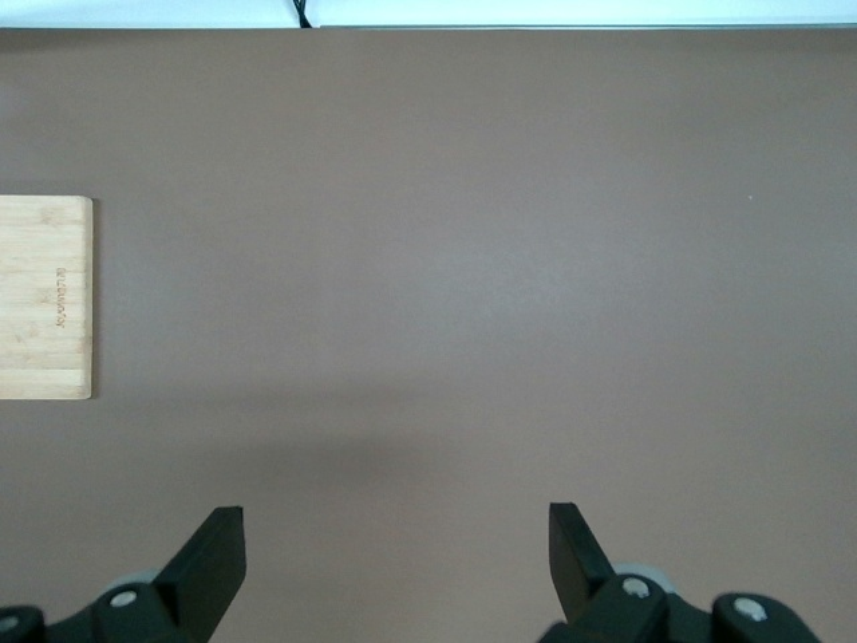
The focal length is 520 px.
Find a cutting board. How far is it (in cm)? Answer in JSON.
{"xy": [46, 231], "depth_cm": 59.6}
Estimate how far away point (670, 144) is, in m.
0.615
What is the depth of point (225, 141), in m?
0.615
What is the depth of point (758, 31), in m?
0.614
